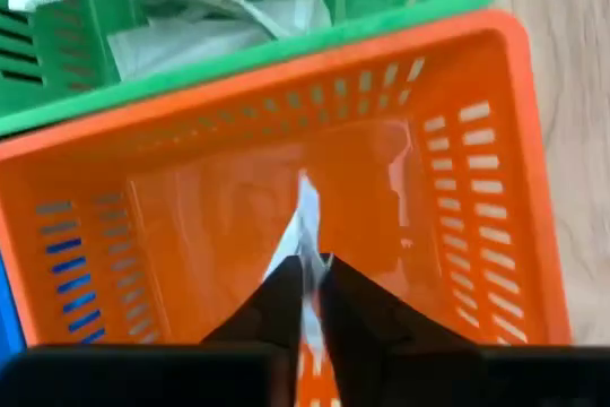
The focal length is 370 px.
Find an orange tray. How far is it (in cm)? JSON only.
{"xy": [250, 215], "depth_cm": 15.4}
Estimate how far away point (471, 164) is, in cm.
10.9
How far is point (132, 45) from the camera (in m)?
0.15
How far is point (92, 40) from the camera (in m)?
0.15
